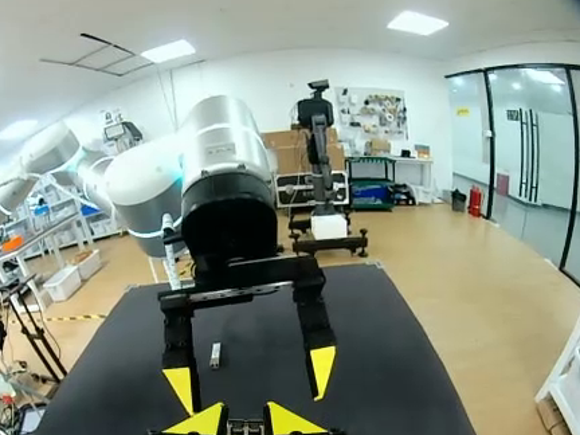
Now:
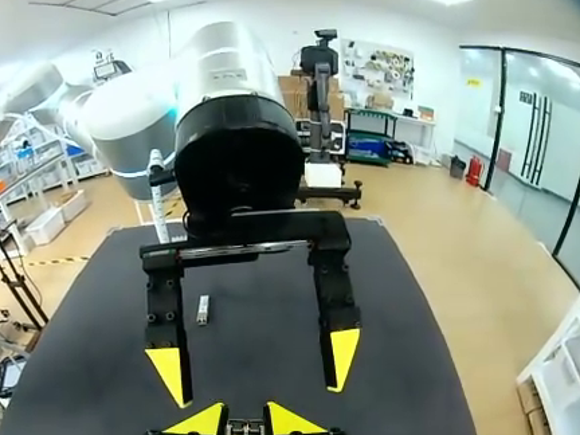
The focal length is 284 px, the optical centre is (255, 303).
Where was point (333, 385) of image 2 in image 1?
[316, 395]
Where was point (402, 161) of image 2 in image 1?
[405, 204]
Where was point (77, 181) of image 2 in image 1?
[92, 241]
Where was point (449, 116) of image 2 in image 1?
[444, 150]
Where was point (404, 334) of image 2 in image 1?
[404, 363]
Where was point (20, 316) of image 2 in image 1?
[39, 368]
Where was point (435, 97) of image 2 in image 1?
[429, 133]
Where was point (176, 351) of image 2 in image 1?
[187, 370]
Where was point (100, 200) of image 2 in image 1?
[115, 260]
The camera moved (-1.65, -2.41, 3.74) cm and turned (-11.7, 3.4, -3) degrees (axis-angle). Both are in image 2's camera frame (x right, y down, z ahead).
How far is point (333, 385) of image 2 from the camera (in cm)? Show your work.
In image 1: (316, 395)
Lens distortion: too large to triangulate
Depth by eye ≈ 16.0 cm
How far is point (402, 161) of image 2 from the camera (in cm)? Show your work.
In image 1: (405, 204)
Lens distortion: too large to triangulate
Depth by eye ≈ 324.6 cm
